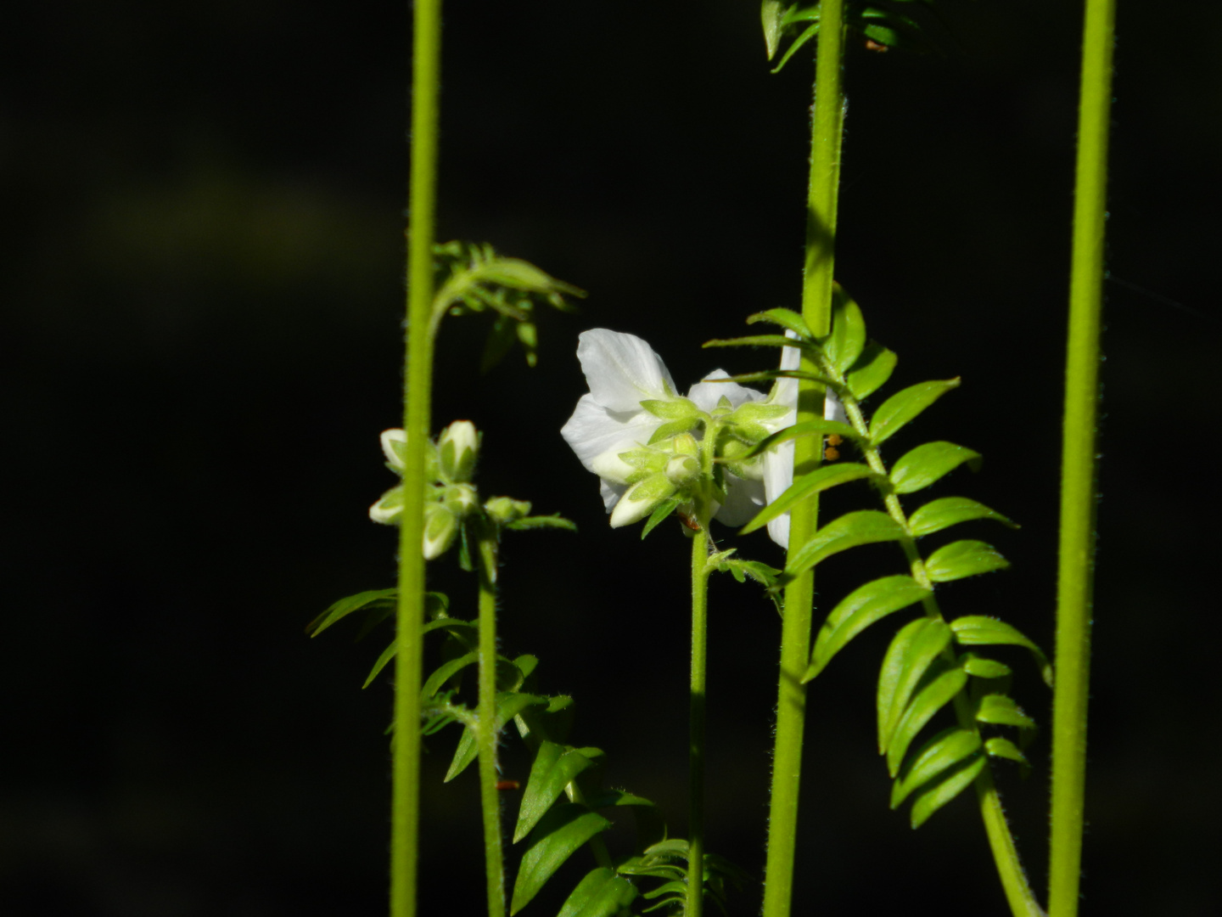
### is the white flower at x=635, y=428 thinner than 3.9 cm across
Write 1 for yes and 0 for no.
1

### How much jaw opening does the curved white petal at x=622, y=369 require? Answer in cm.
approximately 1.0 cm

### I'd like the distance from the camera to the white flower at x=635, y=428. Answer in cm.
approximately 23.6 cm

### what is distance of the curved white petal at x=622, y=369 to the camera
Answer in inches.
approximately 9.2 in

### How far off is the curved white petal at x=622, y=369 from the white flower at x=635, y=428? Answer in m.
approximately 0.008 m

